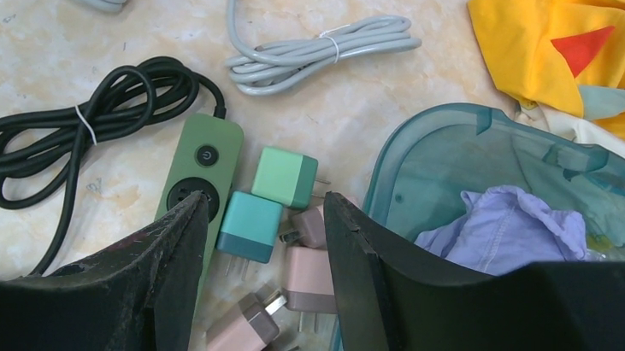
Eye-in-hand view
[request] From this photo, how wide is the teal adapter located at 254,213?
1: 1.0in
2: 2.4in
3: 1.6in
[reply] 3: 1.6in
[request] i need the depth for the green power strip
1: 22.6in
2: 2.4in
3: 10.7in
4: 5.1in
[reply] 3: 10.7in
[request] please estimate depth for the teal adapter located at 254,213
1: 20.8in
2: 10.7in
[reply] 2: 10.7in
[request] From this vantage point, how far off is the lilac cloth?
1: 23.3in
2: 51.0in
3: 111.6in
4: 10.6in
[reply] 4: 10.6in
